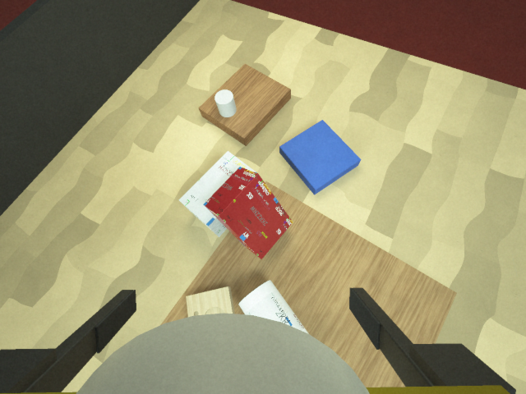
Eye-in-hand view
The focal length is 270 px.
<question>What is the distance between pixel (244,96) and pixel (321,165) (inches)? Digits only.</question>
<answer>7.8</answer>
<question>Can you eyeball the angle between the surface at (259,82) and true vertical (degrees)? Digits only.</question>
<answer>90</answer>
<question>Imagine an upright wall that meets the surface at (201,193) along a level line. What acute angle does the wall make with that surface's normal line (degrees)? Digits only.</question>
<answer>0</answer>
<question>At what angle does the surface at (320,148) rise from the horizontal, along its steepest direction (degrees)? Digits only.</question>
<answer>0</answer>
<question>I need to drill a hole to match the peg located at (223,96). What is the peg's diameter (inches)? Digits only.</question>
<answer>1.3</answer>
